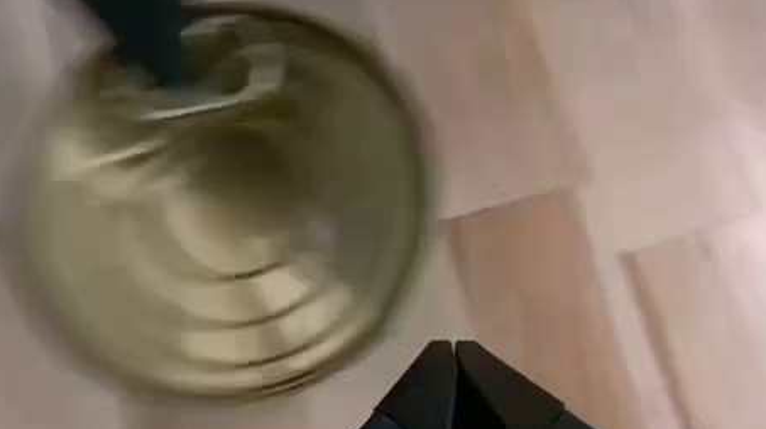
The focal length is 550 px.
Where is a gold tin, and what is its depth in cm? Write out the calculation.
Location: (218, 208)
Endpoints: (140, 386), (312, 20)
Span in the image = sqrt((312 - 140)^2 + (386 - 20)^2) = 404 px
Actual span ≈ 10.4 cm
Depth = focal length * actual span / span in the image = 550 * 10.4 / 404 = 14.2 cm
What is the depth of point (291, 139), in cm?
14.6
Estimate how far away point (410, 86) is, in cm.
15.4
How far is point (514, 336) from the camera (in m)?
0.141
